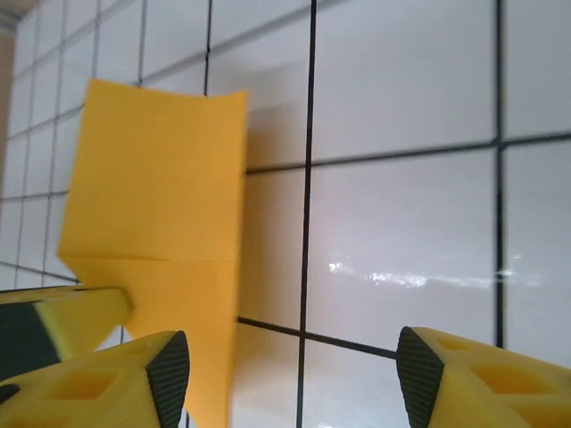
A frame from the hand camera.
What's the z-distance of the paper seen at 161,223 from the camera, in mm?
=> Roughly 195 mm
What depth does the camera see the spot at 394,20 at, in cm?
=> Roughly 18.5 cm
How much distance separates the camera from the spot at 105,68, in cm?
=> Roughly 38.4 cm
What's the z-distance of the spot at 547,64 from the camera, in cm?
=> Roughly 14.4 cm
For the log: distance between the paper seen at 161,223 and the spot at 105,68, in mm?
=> Roughly 283 mm
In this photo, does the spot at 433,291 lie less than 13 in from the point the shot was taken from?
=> Yes
